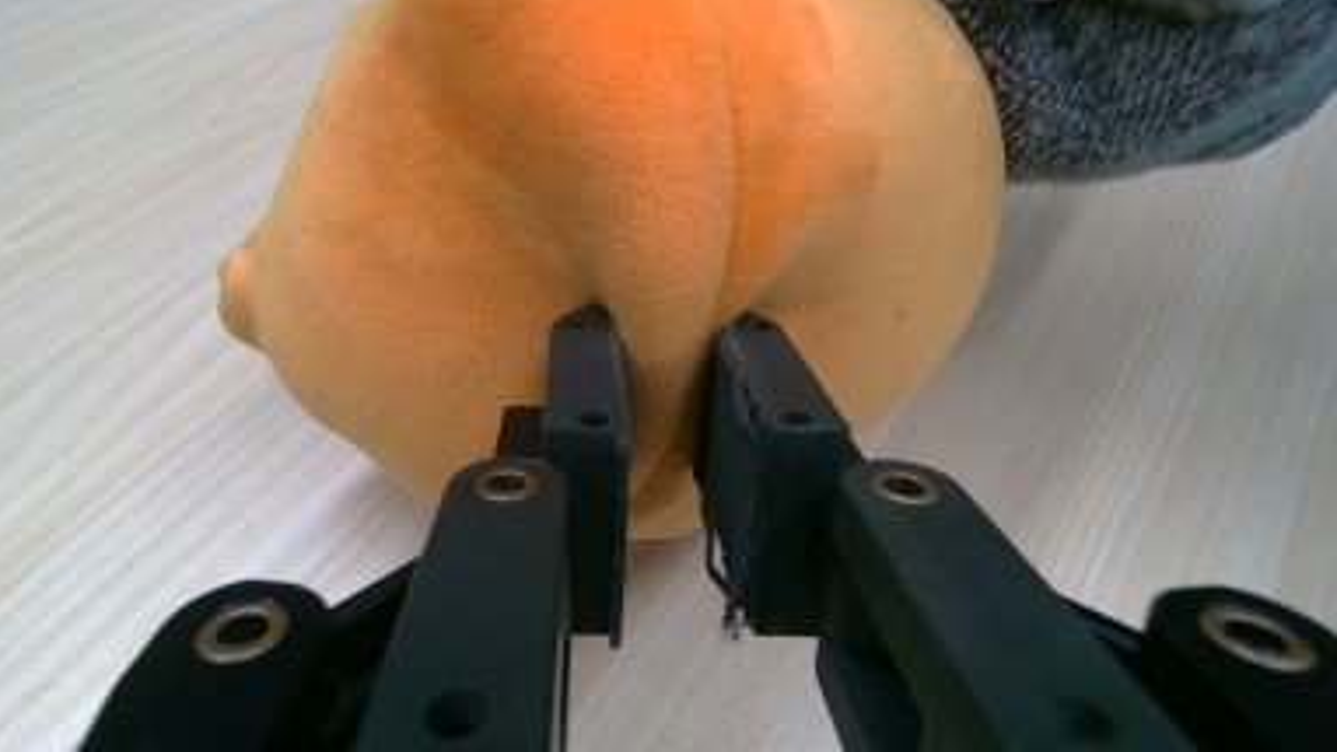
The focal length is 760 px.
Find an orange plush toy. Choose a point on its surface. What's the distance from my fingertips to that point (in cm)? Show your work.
Where the fingertips would meet: at (660, 383), depth ~ 11.4 cm
Orange plush toy: at (621, 173), depth ~ 10.6 cm
Forward = object depth - fingertip depth = 10.6 - 11.4 = -0.8 cm
Right of the fingertips ~ -0.6 cm
Down from the fingertips ~ -3.0 cm
Straight-line distance = sqrt(forward**2 + right**2 + down**2) = sqrt((-0.8)**2 + (-0.6)**2 + (-3.0)**2) = 3.2 cm
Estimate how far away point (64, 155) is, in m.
0.259
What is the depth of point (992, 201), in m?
0.117
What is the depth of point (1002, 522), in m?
0.173
